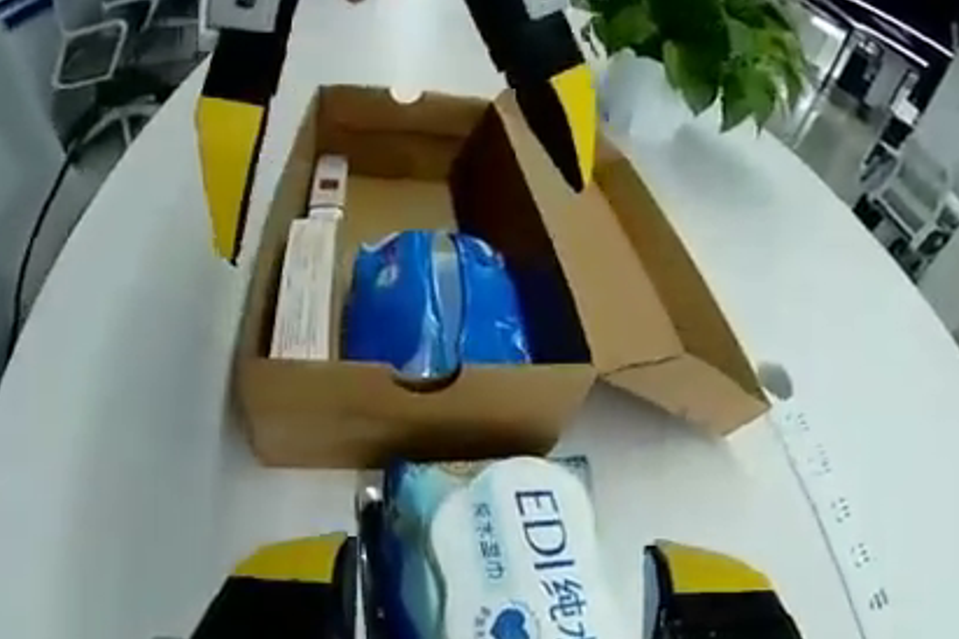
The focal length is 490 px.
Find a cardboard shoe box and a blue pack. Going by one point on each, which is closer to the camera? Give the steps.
Cardboard shoe box: pixel (304, 413), depth ≈ 19.8 cm
Blue pack: pixel (435, 309), depth ≈ 25.5 cm
Depths: 19.8 < 25.5
Answer: cardboard shoe box
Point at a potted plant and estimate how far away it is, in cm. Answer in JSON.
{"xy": [698, 43], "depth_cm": 51.8}
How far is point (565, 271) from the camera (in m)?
0.260
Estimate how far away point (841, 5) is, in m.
4.000
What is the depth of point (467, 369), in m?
0.197
